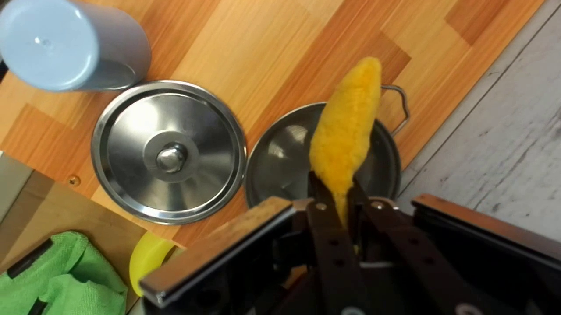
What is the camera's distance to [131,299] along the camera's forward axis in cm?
33.8

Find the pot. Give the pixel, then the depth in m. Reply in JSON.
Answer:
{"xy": [280, 162], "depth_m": 0.223}

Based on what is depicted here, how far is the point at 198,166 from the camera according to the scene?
216 mm

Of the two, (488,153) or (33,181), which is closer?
(488,153)

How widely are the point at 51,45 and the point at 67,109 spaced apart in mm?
83

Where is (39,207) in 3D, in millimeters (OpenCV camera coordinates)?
(-225, 47, 301)

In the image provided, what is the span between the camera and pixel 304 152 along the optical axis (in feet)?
0.732

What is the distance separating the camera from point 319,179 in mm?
156

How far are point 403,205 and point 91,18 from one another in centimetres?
19.9

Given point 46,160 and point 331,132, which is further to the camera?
point 46,160

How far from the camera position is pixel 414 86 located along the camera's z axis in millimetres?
221

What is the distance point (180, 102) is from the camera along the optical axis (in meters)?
0.204

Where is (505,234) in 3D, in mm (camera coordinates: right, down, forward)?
(68, 23, 96)

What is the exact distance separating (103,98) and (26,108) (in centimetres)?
4.5

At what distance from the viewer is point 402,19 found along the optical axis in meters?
0.208

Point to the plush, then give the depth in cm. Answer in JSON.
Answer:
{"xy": [346, 127], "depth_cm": 14.5}

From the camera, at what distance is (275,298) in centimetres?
11.3

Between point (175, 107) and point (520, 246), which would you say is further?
point (175, 107)

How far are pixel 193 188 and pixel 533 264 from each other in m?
0.183
